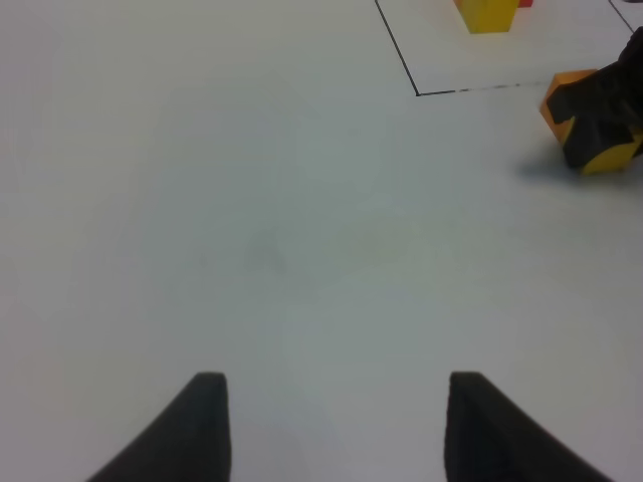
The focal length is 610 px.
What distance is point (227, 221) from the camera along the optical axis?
451 millimetres

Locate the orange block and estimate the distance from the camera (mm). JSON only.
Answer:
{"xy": [554, 107], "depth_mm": 464}

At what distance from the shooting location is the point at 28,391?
36.3cm

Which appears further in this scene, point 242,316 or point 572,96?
point 572,96

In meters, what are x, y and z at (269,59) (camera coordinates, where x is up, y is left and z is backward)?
(0.172, 0.053, -0.570)

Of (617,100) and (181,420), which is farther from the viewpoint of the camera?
(617,100)

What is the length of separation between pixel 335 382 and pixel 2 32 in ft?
1.510

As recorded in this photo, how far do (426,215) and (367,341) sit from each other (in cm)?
12.1

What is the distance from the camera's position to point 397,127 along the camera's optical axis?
52.4 centimetres

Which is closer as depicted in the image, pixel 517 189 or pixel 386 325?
pixel 386 325

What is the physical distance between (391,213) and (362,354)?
0.405 ft

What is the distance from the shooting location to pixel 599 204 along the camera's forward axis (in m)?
0.481

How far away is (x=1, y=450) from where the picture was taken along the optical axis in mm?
341

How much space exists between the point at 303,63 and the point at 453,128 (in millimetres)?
153

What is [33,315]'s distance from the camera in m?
0.394

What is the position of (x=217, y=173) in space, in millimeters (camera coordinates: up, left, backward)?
(56, 86, -480)

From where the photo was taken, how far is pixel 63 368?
14.71 inches

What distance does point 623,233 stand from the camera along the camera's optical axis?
46.4 cm
